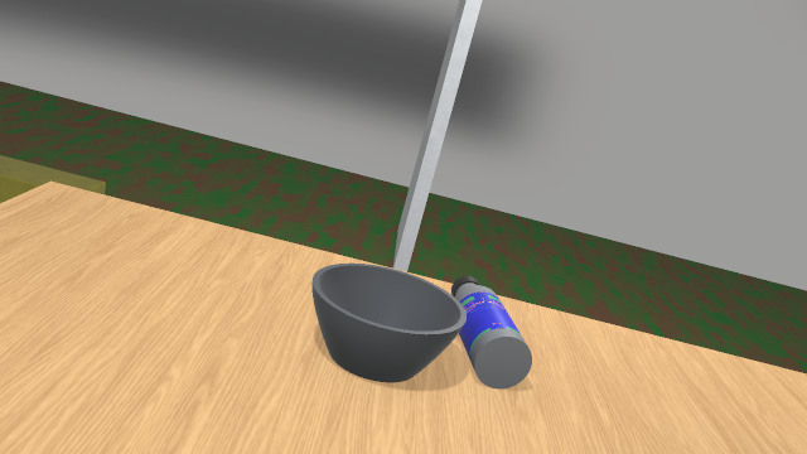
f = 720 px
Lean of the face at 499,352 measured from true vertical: 0°
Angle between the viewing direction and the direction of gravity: 74°
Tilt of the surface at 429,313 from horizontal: 67°
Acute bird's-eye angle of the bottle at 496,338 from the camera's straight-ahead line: 12°
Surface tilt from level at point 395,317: 62°
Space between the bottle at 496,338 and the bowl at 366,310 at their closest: 2.2 centimetres
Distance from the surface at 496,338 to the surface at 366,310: 11.7 centimetres
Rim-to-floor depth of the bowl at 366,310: 4.8 centimetres
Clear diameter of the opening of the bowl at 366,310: 11.7 centimetres
